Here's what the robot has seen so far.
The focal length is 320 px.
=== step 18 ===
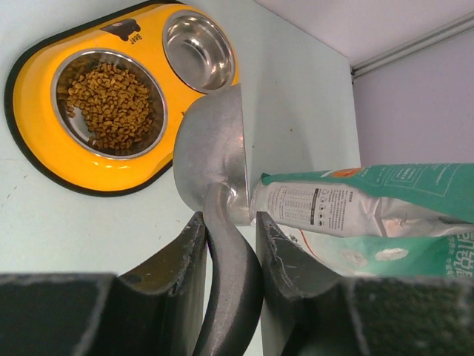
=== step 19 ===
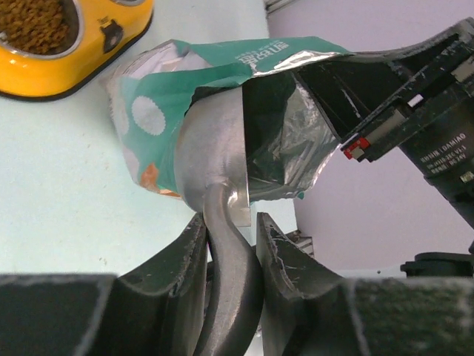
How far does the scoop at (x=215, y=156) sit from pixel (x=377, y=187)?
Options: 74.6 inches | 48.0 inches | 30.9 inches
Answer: 30.9 inches
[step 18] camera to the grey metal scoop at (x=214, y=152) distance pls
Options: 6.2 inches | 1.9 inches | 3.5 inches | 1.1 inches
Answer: 6.2 inches
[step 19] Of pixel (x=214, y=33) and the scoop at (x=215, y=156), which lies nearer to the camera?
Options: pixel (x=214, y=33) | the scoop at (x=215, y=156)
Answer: the scoop at (x=215, y=156)
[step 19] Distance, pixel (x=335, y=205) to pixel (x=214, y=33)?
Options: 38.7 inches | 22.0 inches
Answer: 22.0 inches
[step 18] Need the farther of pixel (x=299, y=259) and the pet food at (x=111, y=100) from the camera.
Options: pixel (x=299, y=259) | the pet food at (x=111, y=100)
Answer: the pet food at (x=111, y=100)
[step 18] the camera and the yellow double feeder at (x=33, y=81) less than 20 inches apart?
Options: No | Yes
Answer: Yes
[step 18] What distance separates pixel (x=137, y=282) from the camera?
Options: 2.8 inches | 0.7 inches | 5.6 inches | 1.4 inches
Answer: 2.8 inches
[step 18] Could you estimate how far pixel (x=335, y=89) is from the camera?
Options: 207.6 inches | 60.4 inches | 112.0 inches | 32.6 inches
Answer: 32.6 inches
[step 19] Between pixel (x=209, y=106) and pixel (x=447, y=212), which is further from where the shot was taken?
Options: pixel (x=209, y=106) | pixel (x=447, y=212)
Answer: pixel (x=447, y=212)
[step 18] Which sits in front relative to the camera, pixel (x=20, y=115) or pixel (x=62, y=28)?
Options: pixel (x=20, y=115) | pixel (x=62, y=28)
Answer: pixel (x=20, y=115)
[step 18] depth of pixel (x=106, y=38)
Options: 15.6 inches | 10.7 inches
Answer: 15.6 inches
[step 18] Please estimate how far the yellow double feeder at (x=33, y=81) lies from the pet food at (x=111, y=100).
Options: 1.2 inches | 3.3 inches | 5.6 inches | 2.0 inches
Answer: 3.3 inches
